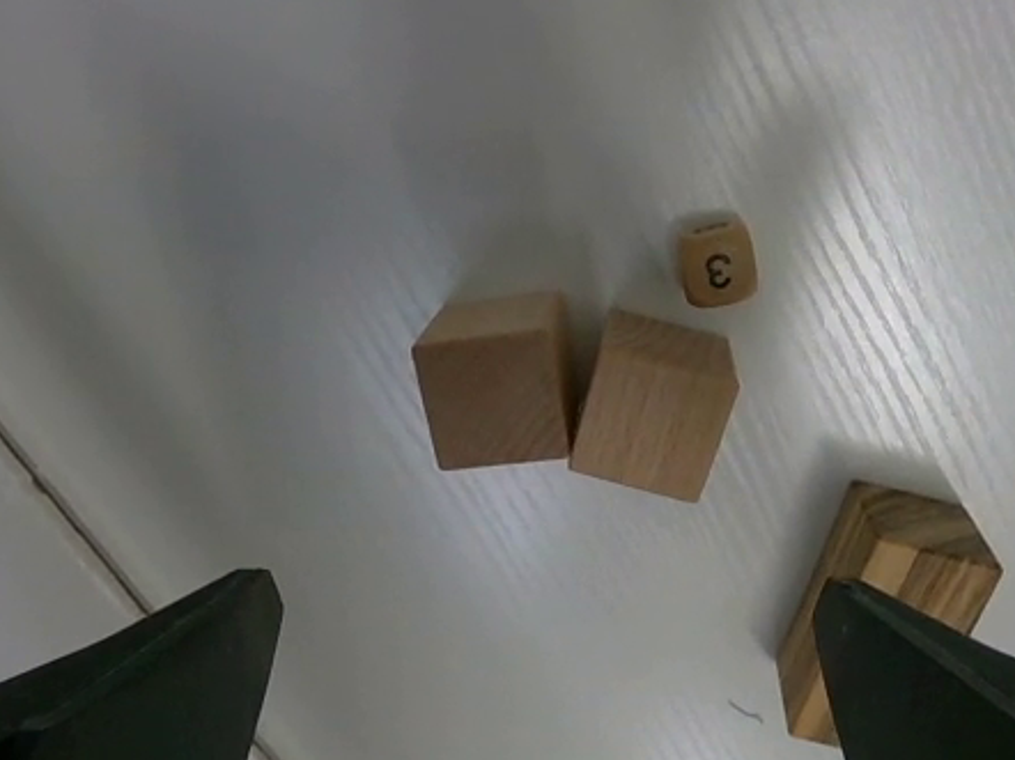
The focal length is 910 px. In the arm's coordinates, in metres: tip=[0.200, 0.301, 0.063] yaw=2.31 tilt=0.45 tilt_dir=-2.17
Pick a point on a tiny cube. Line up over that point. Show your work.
Tiny cube: pixel (717, 260)
Where the gripper would land: (567, 465)
Error right in the image ≈ 0.031 m
Error up in the image ≈ 0.042 m
Image right, in the arm's axes = (cos(yaw), sin(yaw)) = (cos(2.31), sin(2.31)) = (-0.674, 0.739)
Image up, in the arm's axes = (-sin(yaw), cos(yaw)) = (-0.739, -0.674)
Move = error right * image right + error up * image up = 0.031 * (-0.674, 0.739) + 0.042 * (-0.739, -0.674) = (-0.052, -0.005) m
Goal = tip + move = (0.200, 0.301) + (-0.052, -0.005) = (0.148, 0.296) m
Length of the move = sqrt((-0.052)^2 + (-0.005)^2) = 0.052 m
Lined up before the move (within 0.02 m)? 0.052 >= 0.02, so no
